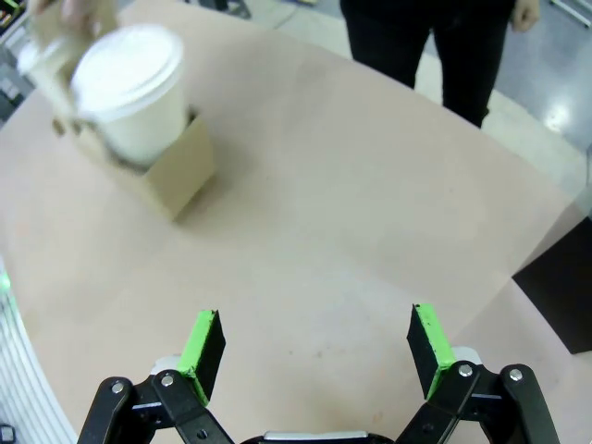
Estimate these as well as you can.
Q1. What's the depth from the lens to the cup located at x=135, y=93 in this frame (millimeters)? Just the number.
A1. 219

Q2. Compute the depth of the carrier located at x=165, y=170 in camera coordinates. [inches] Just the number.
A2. 12.1

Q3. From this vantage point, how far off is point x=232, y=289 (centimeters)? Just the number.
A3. 32.9

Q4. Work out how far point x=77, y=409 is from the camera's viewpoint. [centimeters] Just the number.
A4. 30.5

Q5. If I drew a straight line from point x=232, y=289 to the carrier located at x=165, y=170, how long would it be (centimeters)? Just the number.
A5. 13.4

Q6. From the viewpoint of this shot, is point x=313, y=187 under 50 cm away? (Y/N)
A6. Y

